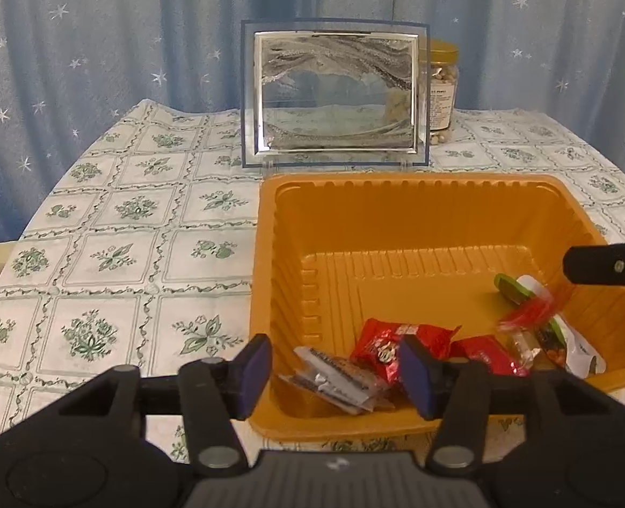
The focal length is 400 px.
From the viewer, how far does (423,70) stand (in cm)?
41.6

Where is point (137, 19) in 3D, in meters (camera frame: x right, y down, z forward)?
(-0.287, -0.373, 0.519)

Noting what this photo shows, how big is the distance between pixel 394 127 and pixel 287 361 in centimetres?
31.8

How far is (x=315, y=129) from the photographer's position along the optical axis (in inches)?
17.18

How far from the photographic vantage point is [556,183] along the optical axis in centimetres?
31.1

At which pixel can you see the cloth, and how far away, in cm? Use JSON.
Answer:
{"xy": [123, 249], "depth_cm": 34.8}

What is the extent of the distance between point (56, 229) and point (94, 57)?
14.54 inches

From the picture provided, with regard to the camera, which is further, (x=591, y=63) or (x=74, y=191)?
(x=591, y=63)

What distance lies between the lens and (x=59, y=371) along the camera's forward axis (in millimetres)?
250

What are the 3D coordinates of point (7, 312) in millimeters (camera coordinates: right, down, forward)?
(-278, 54, 283)

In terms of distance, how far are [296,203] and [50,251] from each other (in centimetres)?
25.9

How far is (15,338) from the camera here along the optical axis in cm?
26.5

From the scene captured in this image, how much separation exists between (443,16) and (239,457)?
2.483 feet

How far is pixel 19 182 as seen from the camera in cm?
66.0

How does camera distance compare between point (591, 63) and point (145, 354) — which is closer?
point (145, 354)

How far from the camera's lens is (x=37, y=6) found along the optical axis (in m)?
0.462

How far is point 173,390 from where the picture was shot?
0.296 ft

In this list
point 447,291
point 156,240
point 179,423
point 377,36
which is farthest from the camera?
point 377,36
